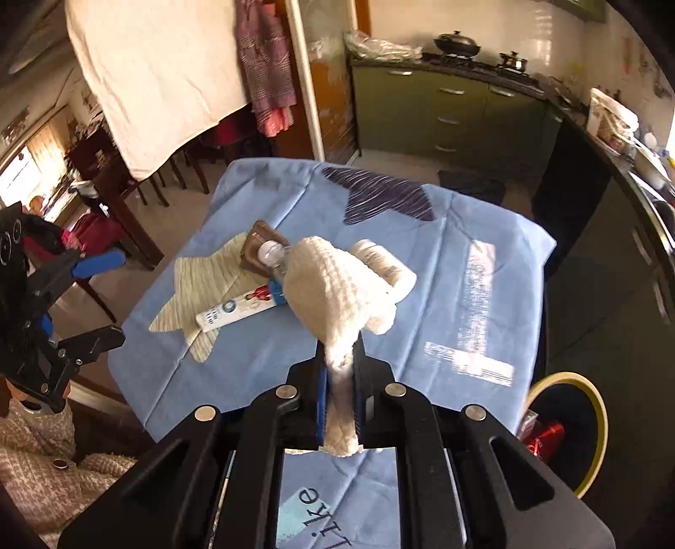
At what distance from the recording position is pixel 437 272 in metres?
0.339

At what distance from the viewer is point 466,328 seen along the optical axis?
0.940ft

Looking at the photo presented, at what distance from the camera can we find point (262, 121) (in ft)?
3.874

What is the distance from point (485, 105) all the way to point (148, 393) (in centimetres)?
192.4

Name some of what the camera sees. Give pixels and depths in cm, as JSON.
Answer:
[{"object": "table", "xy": [485, 220], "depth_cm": 36.3}, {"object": "crumpled white tissue", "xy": [338, 292], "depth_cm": 10.5}]

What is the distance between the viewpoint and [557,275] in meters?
0.850

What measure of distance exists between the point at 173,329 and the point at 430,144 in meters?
1.828

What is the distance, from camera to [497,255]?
0.335 m

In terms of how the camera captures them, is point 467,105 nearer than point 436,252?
No

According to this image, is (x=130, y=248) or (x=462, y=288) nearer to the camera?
(x=462, y=288)

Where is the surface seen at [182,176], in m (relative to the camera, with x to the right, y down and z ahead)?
(-1.547, -1.043, 2.188)

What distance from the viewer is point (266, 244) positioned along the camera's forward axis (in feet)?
1.144

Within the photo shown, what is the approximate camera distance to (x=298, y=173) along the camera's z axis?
488 mm

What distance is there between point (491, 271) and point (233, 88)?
1.349m

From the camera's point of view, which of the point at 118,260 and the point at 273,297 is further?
the point at 273,297

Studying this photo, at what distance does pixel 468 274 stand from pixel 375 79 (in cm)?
161.3

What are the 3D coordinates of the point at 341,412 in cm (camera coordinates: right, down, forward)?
(0.3, 5.7, 10.0)

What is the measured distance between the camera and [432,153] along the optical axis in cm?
160.8
